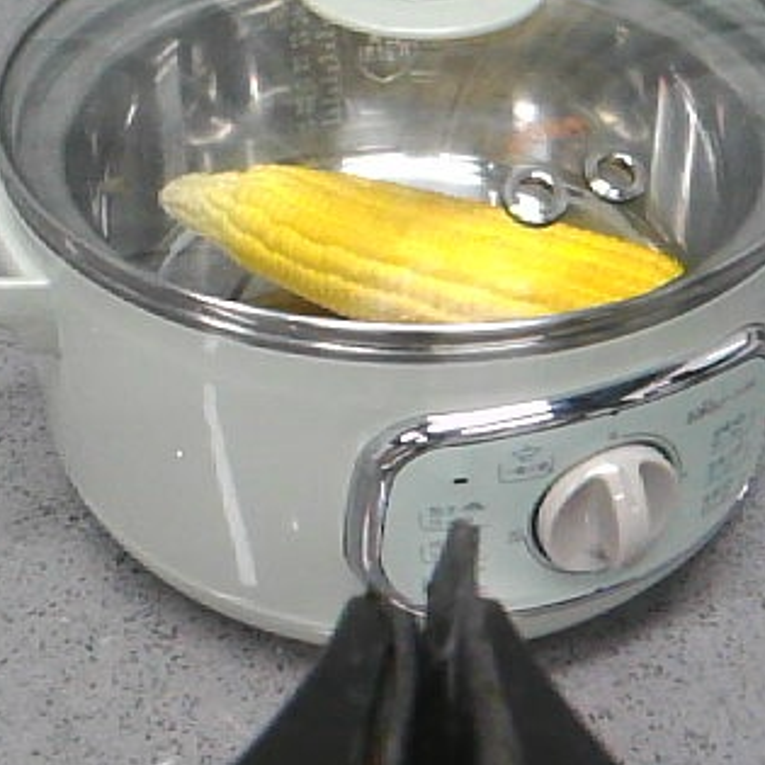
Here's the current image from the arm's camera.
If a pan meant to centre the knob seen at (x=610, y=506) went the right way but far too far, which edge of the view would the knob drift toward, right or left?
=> left
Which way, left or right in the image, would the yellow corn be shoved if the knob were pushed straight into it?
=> left
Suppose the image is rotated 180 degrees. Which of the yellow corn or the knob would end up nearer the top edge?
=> the knob
